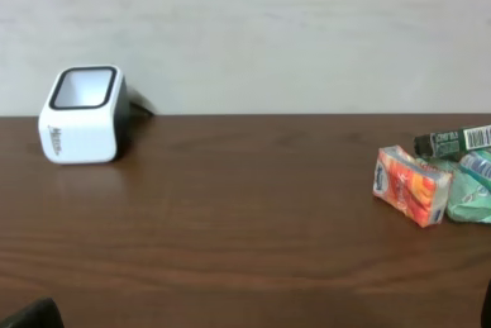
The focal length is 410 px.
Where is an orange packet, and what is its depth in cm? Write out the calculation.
Pixel: (410, 184)
Edge pixels: (376, 169), (446, 205)
Span in pixels = sqrt((446 - 376)**2 + (205 - 169)**2) = 79 px
Actual span ~ 7.1 cm
Distance = focal length * actual span / span in pixels = 410 * 7.1 / 79 = 36.8 cm
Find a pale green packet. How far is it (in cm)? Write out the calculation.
Pixel: (475, 205)
Edge pixels: (459, 221), (483, 185)
Span in pixels = sqrt((483 - 459)**2 + (221 - 185)**2) = 43 px
Actual span ~ 3.9 cm
Distance = focal length * actual span / span in pixels = 410 * 3.9 / 43 = 37.2 cm
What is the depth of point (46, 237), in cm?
38.2
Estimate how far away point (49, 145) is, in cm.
48.4
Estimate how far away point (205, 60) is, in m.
0.582
